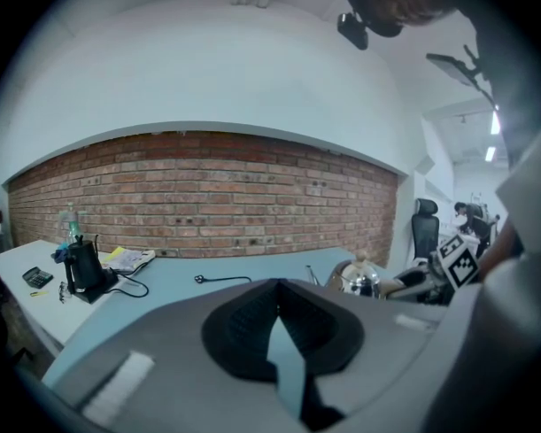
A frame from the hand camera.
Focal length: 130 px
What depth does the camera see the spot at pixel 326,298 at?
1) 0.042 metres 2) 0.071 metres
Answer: 2)
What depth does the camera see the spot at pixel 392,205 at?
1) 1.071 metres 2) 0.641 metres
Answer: 1)
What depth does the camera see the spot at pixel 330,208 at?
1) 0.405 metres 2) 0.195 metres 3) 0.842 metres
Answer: 3)
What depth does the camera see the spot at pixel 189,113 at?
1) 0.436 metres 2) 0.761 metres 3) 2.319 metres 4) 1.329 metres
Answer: 1)
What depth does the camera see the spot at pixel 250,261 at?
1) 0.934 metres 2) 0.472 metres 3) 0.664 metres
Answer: 3)
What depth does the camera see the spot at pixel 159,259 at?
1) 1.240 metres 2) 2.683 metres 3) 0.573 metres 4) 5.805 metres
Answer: 3)
